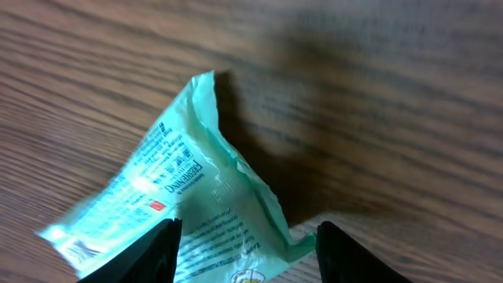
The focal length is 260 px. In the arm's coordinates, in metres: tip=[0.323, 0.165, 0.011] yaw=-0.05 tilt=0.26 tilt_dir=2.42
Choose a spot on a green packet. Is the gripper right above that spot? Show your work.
Green packet: pixel (185, 192)
Spot straight below the gripper: (249, 232)
Offset right in the image ≈ -0.026 m
Offset up in the image ≈ 0.013 m
Image right, in the arm's axes = (cos(yaw), sin(yaw)) = (cos(-0.05), sin(-0.05)) = (0.999, -0.050)
Image up, in the arm's axes = (-sin(yaw), cos(yaw)) = (0.050, 0.999)
Move = offset right * image right + offset up * image up = -0.026 * (0.999, -0.050) + 0.013 * (0.050, 0.999) = (-0.025, 0.014) m
Goal = tip + move = (0.323, 0.165) + (-0.025, 0.014) = (0.298, 0.179) m
Length of the move = sqrt((-0.025)^2 + 0.014^2) = 0.029 m
Lined up (within 0.02 m)? 0.029 >= 0.02, so no
